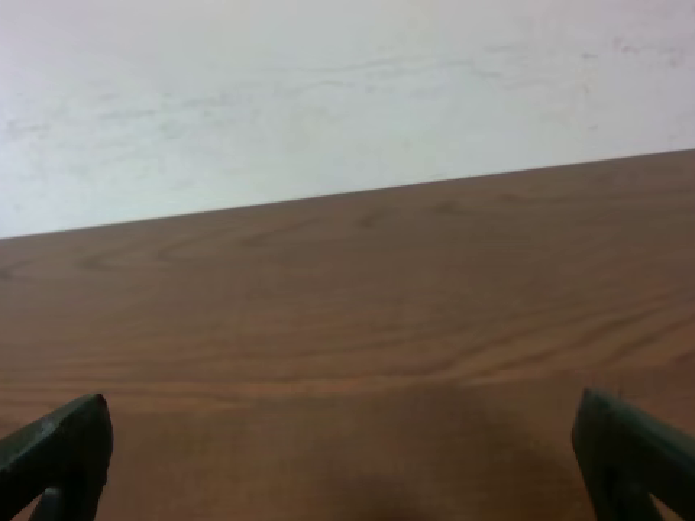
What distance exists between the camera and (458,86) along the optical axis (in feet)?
1.77

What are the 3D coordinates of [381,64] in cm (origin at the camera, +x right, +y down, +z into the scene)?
(3.8, -22.2, 53.0)

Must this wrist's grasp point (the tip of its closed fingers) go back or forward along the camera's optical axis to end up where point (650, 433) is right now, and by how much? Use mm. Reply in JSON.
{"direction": "back", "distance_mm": 18}

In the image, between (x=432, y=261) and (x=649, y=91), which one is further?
(x=649, y=91)

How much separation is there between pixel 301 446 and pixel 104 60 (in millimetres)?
491

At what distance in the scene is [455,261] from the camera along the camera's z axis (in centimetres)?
44.6

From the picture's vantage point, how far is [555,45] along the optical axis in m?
0.52

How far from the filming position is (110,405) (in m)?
0.35

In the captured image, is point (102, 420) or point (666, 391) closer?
point (102, 420)

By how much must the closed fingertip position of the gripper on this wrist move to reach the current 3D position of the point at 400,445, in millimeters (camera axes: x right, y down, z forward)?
(34, 77, 190)

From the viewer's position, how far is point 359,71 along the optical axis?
53.4cm

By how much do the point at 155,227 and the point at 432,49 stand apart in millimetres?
405

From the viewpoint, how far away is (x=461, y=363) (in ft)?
1.10

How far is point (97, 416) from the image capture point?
9.0 cm

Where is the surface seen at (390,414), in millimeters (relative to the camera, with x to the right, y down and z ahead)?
(28, 100, 305)

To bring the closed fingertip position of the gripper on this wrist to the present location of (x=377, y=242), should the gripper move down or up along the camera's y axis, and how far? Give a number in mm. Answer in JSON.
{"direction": "up", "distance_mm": 54}

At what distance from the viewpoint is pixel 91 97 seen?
0.55 metres

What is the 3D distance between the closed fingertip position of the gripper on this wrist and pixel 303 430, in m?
0.22

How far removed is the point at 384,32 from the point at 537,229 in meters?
0.27

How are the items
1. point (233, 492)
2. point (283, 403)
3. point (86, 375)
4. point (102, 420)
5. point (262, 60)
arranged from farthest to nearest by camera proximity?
point (262, 60) → point (86, 375) → point (283, 403) → point (233, 492) → point (102, 420)

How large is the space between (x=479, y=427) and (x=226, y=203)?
1.475 feet

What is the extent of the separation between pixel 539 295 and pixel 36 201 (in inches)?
25.02

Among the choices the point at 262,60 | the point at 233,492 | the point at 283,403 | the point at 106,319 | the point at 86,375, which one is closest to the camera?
the point at 233,492

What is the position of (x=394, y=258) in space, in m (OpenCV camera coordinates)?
(0.046, -0.002, 0.467)

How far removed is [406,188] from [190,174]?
278 millimetres

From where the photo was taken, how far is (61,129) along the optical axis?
0.57 meters

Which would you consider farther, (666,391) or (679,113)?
(679,113)
